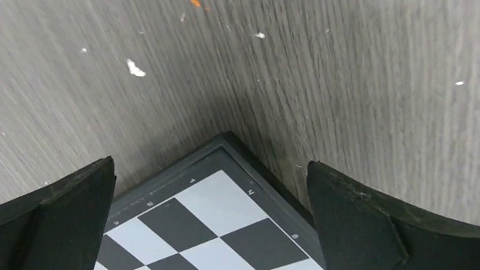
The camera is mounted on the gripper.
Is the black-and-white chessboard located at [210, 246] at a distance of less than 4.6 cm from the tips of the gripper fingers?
no

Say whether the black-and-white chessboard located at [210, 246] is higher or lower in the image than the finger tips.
lower

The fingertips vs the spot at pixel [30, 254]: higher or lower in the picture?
higher

